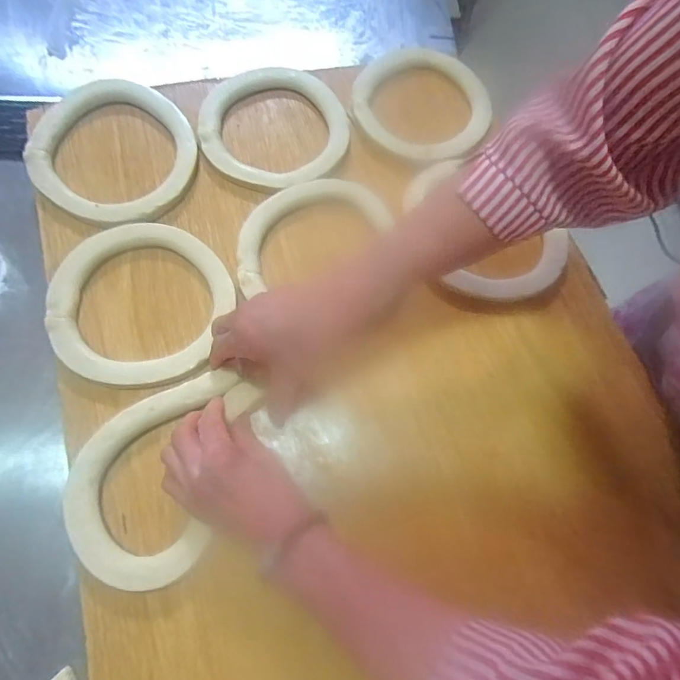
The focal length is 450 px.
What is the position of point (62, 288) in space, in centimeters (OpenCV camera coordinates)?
(-26.2, -4.8, 42.1)

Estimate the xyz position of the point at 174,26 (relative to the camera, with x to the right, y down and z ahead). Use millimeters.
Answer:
(-229, -434, 617)

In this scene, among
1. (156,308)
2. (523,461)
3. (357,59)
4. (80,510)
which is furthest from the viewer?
(357,59)

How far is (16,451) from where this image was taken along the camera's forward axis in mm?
402

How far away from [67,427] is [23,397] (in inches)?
2.65

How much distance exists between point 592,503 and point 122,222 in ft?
1.694

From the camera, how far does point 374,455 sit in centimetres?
40.7

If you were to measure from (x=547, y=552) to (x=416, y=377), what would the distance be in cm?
18.2

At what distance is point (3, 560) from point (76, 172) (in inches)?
14.79

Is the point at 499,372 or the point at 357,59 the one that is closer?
the point at 499,372

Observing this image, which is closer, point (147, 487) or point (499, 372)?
point (147, 487)

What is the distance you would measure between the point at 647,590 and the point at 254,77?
644mm

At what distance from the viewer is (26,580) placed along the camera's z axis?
1.198ft

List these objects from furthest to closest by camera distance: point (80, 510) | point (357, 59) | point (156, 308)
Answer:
point (357, 59), point (156, 308), point (80, 510)

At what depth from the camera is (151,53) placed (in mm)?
616

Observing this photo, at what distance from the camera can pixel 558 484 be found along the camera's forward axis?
39.6cm

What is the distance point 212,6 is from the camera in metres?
0.633

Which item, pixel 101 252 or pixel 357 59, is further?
pixel 357 59

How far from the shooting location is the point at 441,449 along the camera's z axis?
0.410 m

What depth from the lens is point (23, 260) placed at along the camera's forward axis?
463 mm

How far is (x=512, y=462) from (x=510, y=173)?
0.249 metres

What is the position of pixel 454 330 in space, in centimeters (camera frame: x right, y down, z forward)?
(11.3, -0.9, 44.2)

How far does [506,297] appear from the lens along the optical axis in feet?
1.509
